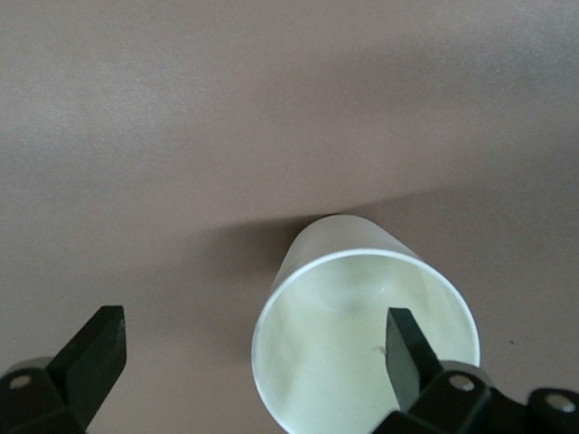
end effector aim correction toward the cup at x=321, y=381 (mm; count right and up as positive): 26, -30
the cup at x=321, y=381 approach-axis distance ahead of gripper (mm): 17
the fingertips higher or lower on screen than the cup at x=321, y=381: higher
